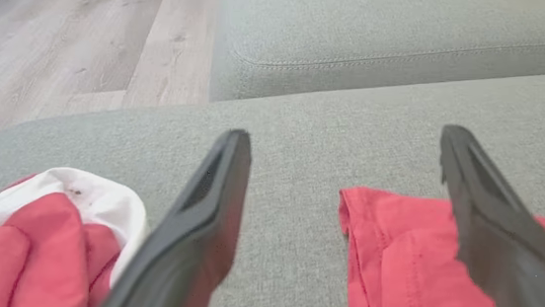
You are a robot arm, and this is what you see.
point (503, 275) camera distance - 0.07 m
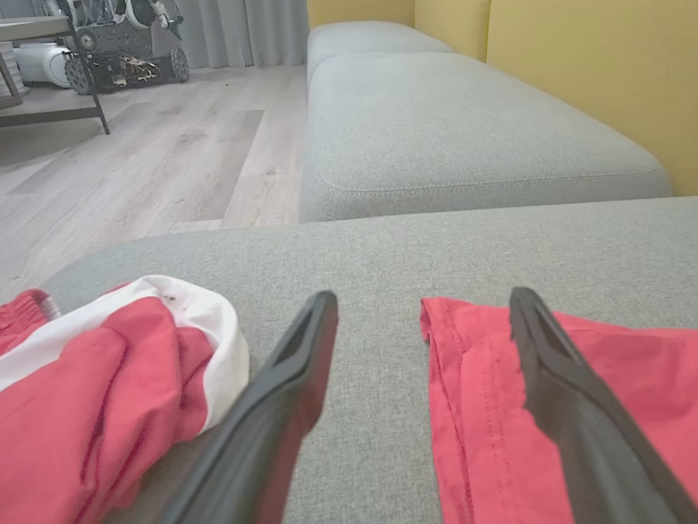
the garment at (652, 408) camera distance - 0.18 m
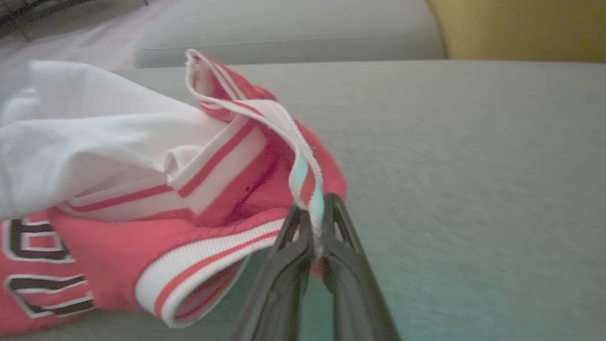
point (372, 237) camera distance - 0.16 m
